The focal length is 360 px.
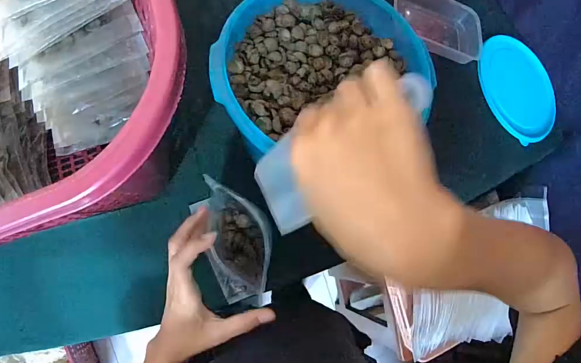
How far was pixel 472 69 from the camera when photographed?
54.2 cm

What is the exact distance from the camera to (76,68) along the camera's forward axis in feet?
0.943

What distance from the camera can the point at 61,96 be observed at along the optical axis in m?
0.305

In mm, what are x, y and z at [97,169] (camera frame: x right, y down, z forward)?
(-87, -5, 147)

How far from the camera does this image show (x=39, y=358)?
77.6cm

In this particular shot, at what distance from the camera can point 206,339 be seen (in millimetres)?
285

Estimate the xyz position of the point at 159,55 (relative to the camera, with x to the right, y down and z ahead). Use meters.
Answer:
(-0.062, -0.062, 0.158)

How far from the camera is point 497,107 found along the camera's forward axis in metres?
0.542

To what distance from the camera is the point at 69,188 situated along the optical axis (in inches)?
5.73

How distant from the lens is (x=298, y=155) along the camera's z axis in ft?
0.580

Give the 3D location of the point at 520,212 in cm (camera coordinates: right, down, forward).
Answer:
(45.1, 6.2, 58.7)

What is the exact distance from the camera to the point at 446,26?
0.564m
